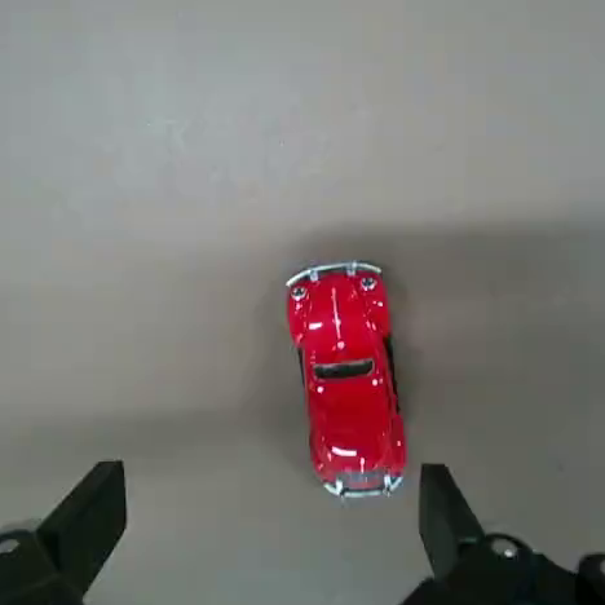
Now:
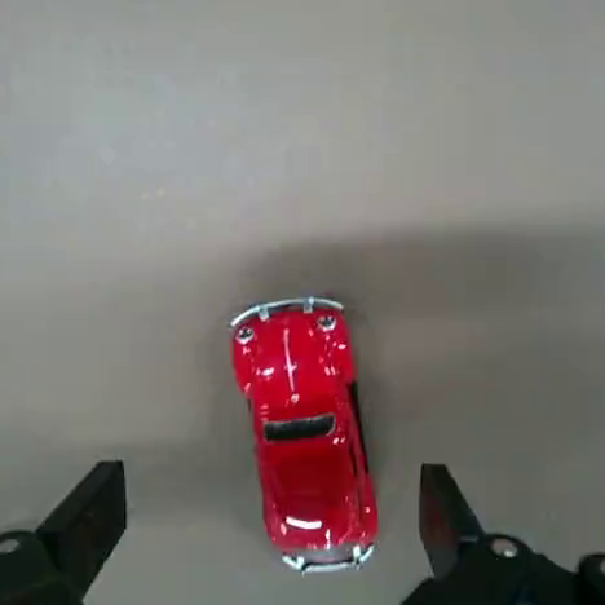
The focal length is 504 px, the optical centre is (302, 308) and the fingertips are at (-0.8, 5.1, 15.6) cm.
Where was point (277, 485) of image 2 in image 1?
[323, 418]
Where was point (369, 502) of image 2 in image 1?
[400, 438]
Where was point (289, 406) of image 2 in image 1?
[335, 351]
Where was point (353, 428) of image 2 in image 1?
[388, 376]
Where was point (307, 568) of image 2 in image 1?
[344, 494]
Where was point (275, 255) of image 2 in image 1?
[322, 237]
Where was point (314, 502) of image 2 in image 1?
[354, 433]
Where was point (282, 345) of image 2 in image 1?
[330, 302]
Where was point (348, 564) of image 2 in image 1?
[380, 492]
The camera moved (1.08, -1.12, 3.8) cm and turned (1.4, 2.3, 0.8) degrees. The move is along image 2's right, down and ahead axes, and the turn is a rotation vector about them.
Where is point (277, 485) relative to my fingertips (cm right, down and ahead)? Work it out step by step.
Match in image 1: (323, 418)
Lens distortion: small
With the camera's turn undone = (323, 418) rotated by (-1.4, -2.3, -0.8) degrees = (304, 431)
Shift in y = 431 - 485 = -54 px
Pixels from centre = 431 - 308 = 123 px
Depth = (focal length · move down - pixels from centre · move ahead) / shift = (504 · (-1.12) - 123 · 3.8) / (-54) = (-564.48 - 467.4) / (-54) = -1031.88 / (-54) = 19.1 cm
Right of the camera = (x - centre x) · depth / focal length = (277 - 302) · 19.1 / 504 = -0.9 cm
Down from the camera = (y - centre y) · depth / focal length = (485 - 308) · 19.1 / 504 = 6.7 cm
From the fingertips = (right, down, depth) - fingertips = (-0.9, 6.7, 19.1) - (-0.8, 5.1, 15.6) = (-0.1, 1.6, 3.5) cm
If I closed now, would that point be between the fingertips? no
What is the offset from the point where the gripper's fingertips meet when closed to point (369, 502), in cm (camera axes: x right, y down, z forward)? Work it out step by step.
Match in image 1: (400, 438)
Lens distortion: small
With the camera's turn undone = (400, 438) rotated by (-1.4, -2.3, -0.8) degrees = (382, 449)
Shift in y = 449 - 502 = -53 px
Pixels from centre = 449 - 308 = 141 px
Depth = (focal length · move down - pixels from centre · move ahead) / shift = (504 · (-1.12) - 141 · 3.8) / (-53) = (-564.48 - 535.8) / (-53) = -1100.28 / (-53) = 20.8 cm
Right of the camera = (x - centre x) · depth / focal length = (369 - 302) · 20.8 / 504 = 2.8 cm
Down from the camera = (y - centre y) · depth / focal length = (502 - 308) · 20.8 / 504 = 8.0 cm
From the fingertips = (right, down, depth) - fingertips = (2.8, 8.0, 20.8) - (-0.8, 5.1, 15.6) = (3.6, 2.9, 5.2) cm
If I closed now, would that point be between the fingertips? no
